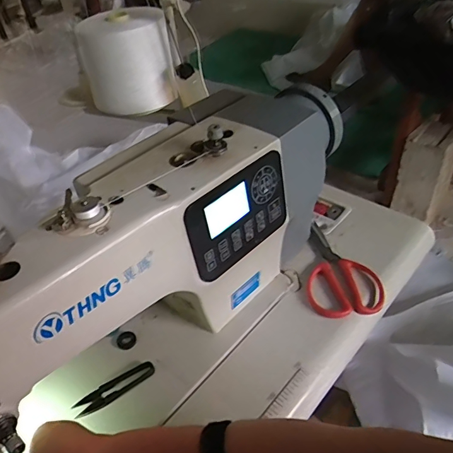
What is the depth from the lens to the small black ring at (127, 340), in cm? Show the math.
Opposite edges: (116, 340), (136, 340)
Physical size across the line of sight ≈ 2.7 cm
Size in pixels = 136 − 116 = 20 px
Focal length ≈ 430 px
Distance from the camera = focal length × physical size ÷ size in pixels = 430 × 2.7 ÷ 20 = 58.0 cm
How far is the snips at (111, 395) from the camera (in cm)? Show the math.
Opposite edges: (76, 416), (153, 365)
Physical size across the line of sight ≈ 11.0 cm
Size in pixels = √((153 − 76)² + (416 − 365)²) = 92 px
Distance from the camera = focal length × physical size ÷ size in pixels = 430 × 11.0 ÷ 92 = 51.4 cm
